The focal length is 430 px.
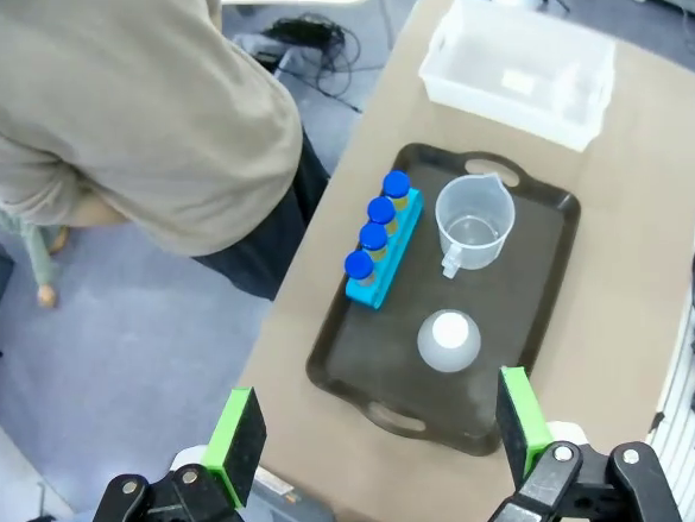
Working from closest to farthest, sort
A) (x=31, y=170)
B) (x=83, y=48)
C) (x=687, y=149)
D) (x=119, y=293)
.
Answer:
(x=83, y=48)
(x=31, y=170)
(x=687, y=149)
(x=119, y=293)

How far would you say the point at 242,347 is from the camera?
5.331 ft

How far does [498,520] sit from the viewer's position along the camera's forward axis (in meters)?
0.070

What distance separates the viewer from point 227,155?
2.005ft

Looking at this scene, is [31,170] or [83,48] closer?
[83,48]

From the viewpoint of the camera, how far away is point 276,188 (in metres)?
0.718

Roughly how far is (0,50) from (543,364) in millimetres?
743

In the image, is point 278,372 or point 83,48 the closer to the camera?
point 83,48

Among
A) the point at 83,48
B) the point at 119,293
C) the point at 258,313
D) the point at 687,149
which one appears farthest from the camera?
the point at 119,293

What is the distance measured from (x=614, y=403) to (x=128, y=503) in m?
0.614

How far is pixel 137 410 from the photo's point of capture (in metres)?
1.649

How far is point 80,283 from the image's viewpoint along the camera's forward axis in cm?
192.5

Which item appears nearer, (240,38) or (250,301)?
(250,301)

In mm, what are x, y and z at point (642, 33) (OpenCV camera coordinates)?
(1421, -1098, 1522)

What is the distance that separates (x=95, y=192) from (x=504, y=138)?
0.638m

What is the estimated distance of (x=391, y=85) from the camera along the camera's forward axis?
710mm

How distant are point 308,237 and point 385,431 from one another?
311 mm

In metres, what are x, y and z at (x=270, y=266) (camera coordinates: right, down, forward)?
(-0.152, 0.011, 0.844)

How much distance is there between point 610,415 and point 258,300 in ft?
4.505

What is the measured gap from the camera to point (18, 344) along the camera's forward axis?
6.386 ft

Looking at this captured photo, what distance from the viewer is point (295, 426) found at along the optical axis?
1.945ft

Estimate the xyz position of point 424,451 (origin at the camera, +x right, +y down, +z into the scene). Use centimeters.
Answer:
(10.6, 25.8, 54.4)

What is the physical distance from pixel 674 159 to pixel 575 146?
19.4 cm
